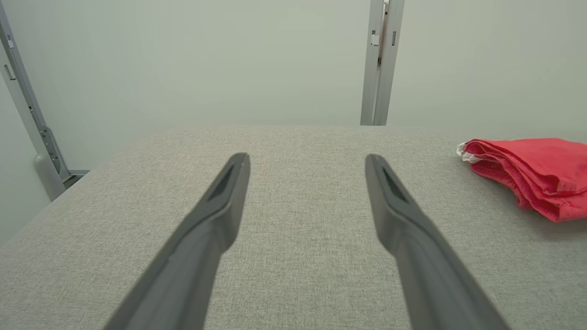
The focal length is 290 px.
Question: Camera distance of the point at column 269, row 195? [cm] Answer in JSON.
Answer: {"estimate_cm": 34.2}

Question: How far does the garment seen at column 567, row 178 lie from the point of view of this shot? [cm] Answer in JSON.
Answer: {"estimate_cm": 26.2}

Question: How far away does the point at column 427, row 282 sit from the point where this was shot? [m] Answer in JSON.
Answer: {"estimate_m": 0.068}

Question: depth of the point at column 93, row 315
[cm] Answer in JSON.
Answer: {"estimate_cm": 23.2}

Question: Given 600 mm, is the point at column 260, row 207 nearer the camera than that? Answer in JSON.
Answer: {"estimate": true}

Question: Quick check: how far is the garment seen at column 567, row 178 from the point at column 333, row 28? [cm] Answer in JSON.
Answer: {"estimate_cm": 59.9}

